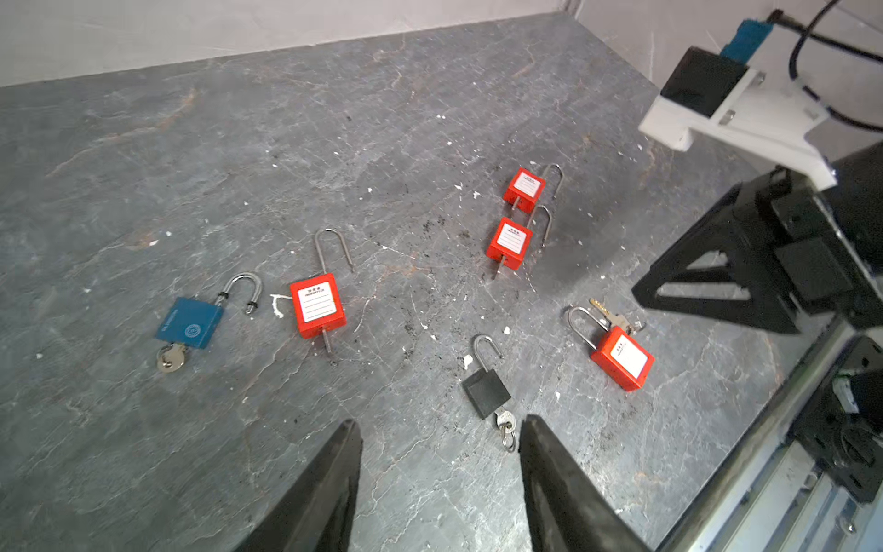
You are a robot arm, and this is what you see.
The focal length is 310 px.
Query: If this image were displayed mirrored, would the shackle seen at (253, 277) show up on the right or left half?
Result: right
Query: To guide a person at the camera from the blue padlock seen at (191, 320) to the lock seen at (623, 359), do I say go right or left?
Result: right
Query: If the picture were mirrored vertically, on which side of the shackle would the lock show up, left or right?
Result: right
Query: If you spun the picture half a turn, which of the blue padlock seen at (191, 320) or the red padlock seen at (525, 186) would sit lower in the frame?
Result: the red padlock
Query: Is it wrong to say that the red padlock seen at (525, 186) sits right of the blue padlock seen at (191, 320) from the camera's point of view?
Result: no
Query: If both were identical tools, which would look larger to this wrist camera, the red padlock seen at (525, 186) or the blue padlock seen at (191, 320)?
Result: the blue padlock
